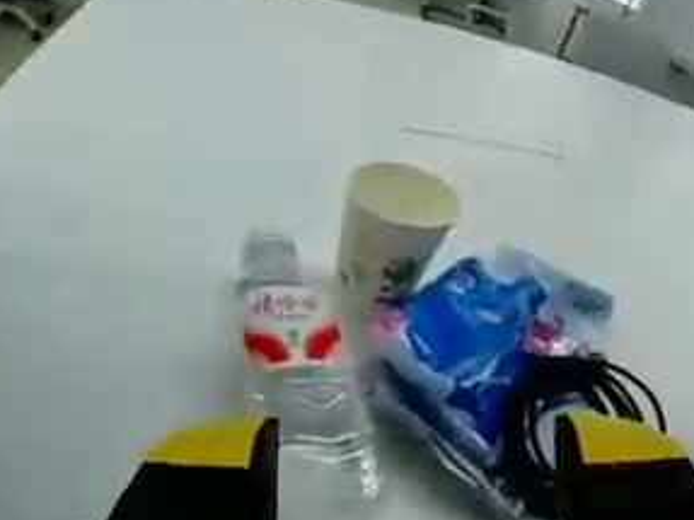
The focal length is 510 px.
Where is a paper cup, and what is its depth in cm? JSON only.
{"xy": [402, 209], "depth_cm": 30.2}
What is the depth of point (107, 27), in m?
0.579
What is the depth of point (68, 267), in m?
0.261
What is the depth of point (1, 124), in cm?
33.8
